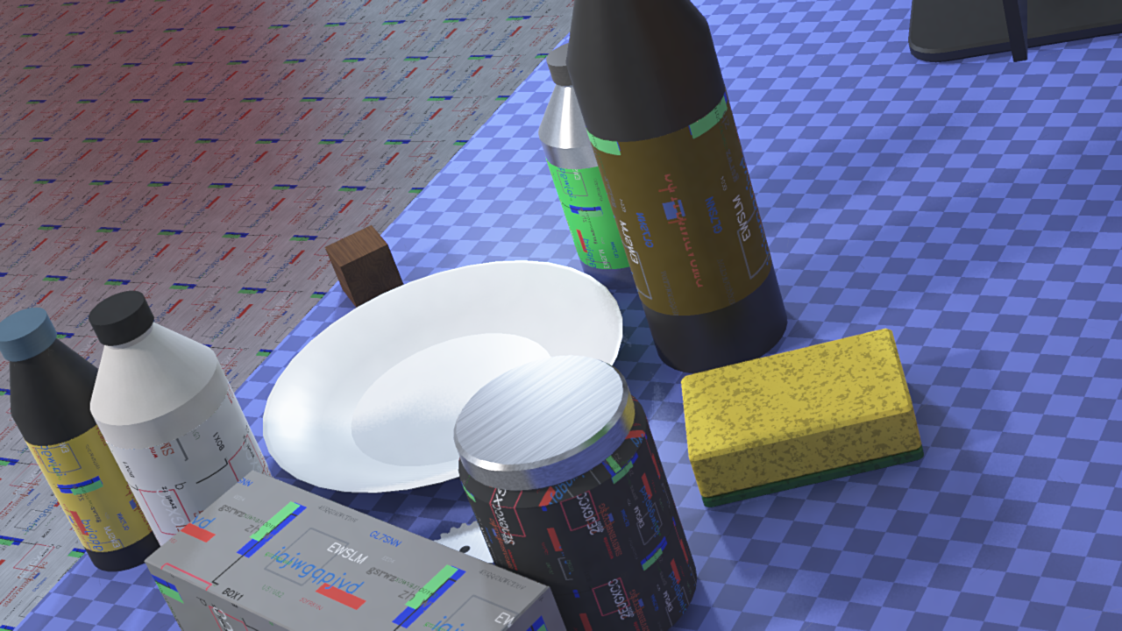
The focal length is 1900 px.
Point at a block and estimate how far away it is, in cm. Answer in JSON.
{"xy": [364, 265], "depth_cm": 120.4}
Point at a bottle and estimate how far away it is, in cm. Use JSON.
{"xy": [167, 415], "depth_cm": 96.0}
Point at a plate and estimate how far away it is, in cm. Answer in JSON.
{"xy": [425, 369], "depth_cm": 112.7}
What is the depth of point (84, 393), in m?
1.00
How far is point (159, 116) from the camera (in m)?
3.82
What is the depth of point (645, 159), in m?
0.97
